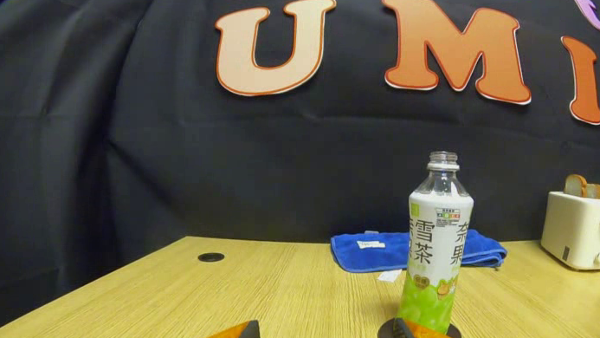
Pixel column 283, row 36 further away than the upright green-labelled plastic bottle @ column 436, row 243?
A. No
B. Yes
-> B.
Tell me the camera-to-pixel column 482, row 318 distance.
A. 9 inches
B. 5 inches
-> A.
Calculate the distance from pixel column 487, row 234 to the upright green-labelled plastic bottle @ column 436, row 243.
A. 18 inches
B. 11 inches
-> A.
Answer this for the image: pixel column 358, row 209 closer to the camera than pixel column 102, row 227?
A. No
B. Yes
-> B.
